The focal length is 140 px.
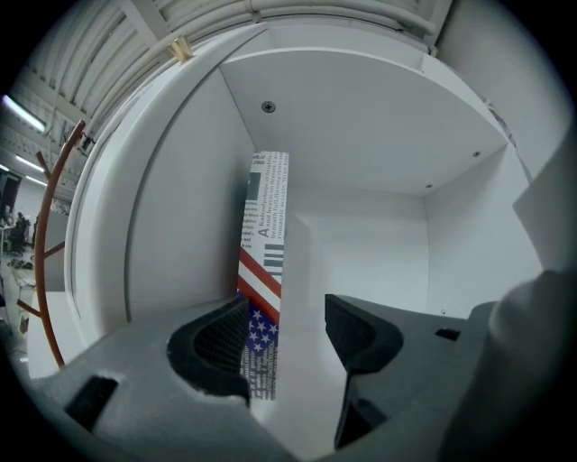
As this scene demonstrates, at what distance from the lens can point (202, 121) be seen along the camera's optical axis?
0.076 metres

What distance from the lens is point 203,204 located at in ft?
0.303

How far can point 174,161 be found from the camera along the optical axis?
6.2 cm

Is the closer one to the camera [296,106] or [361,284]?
[296,106]

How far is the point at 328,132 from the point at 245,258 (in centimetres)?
16.8

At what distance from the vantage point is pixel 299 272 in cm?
24.3

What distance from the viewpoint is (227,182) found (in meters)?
0.122

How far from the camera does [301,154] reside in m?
0.184

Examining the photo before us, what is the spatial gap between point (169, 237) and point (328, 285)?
24.3 cm

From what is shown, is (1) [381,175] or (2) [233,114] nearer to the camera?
(2) [233,114]

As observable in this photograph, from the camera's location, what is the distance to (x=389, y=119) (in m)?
0.103

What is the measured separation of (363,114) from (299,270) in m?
0.247

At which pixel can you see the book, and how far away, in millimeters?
(267, 253), 107 millimeters

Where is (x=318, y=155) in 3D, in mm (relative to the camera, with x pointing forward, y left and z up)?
(183, -44, 111)

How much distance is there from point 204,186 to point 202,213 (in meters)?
0.021

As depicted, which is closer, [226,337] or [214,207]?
[226,337]

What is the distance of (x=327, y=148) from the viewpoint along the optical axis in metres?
0.167

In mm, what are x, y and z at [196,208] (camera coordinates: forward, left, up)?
(86, 67, 16)
